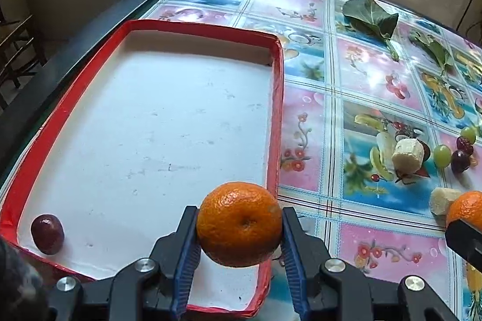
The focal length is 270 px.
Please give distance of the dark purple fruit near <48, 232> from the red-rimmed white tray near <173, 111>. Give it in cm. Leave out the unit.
15.9
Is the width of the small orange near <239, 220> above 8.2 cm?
nope
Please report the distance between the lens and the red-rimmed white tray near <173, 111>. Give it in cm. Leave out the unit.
25.7
